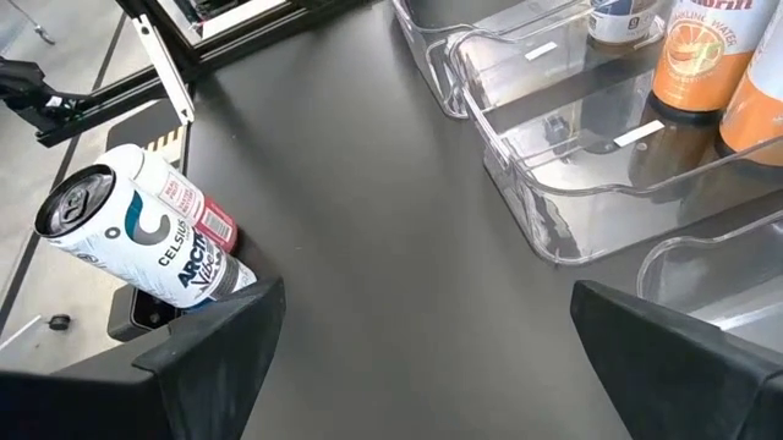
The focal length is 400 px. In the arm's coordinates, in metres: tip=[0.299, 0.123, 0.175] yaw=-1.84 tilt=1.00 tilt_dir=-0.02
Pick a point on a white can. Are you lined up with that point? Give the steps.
White can: pixel (137, 164)
Where the gripper would land if it went straight down: (514, 407)
Error right in the picture ≈ -0.233 m
Error up in the picture ≈ 0.157 m
Picture right, in the arm's axes = (cos(yaw), sin(yaw)) = (cos(-1.84), sin(-1.84)) = (-0.266, -0.964)
Picture up, in the arm's axes = (-sin(yaw), cos(yaw)) = (0.964, -0.266)
Move = error right · picture right + error up · picture up = -0.233 · (-0.266, -0.964) + 0.157 · (0.964, -0.266) = (0.213, 0.183) m
New position = tip + move = (0.299, 0.123) + (0.213, 0.183) = (0.512, 0.306) m
Length of the move = √(0.213² + 0.183²) = 0.281 m
Lined up (within 0.02 m)? 0.281 ≥ 0.02, so no
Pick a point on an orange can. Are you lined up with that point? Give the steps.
Orange can: pixel (716, 26)
Where the gripper would land if it went straight down: (514, 407)
Error right in the picture ≈ 0.171 m
Error up in the picture ≈ 0.207 m
Picture right, in the arm's axes = (cos(yaw), sin(yaw)) = (cos(-1.84), sin(-1.84)) = (-0.266, -0.964)
Picture up, in the arm's axes = (-sin(yaw), cos(yaw)) = (0.964, -0.266)
Move = error right · picture right + error up · picture up = 0.171 · (-0.266, -0.964) + 0.207 · (0.964, -0.266) = (0.154, -0.220) m
New position = tip + move = (0.299, 0.123) + (0.154, -0.220) = (0.453, -0.097) m
Length of the move = √(0.154² + (-0.220)²) = 0.269 m
Lined up (within 0.02 m)? 0.269 ≥ 0.02, so no
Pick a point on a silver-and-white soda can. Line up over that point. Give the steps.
Silver-and-white soda can: pixel (102, 220)
Where the gripper would land if it went straight down: (514, 407)
Error right in the picture ≈ -0.201 m
Error up in the picture ≈ 0.083 m
Picture right, in the arm's axes = (cos(yaw), sin(yaw)) = (cos(-1.84), sin(-1.84)) = (-0.266, -0.964)
Picture up, in the arm's axes = (-sin(yaw), cos(yaw)) = (0.964, -0.266)
Move = error right · picture right + error up · picture up = -0.201 · (-0.266, -0.964) + 0.083 · (0.964, -0.266) = (0.133, 0.172) m
New position = tip + move = (0.299, 0.123) + (0.133, 0.172) = (0.432, 0.295) m
Length of the move = √(0.133² + 0.172²) = 0.217 m
Already lined up (within 0.02 m)? 0.217 ≥ 0.02, so no
